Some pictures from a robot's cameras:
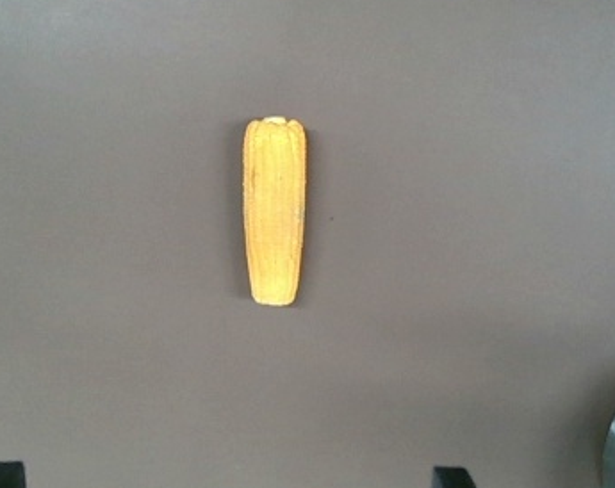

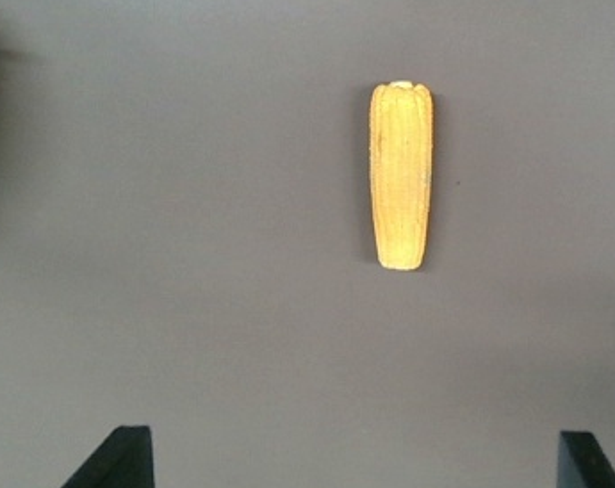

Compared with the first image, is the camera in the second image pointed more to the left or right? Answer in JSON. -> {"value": "left"}
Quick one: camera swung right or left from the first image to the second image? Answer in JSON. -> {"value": "left"}
